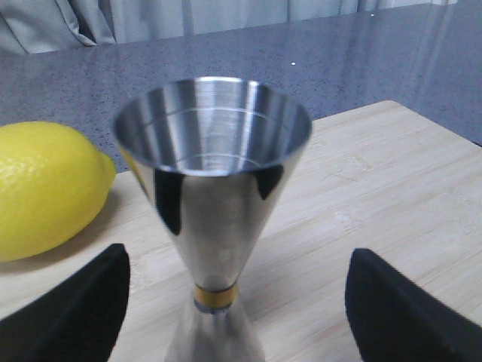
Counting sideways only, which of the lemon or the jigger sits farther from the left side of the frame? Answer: the jigger
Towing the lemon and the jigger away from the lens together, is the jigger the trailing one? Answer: yes
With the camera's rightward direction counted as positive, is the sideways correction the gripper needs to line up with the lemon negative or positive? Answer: negative
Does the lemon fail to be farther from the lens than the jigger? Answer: no
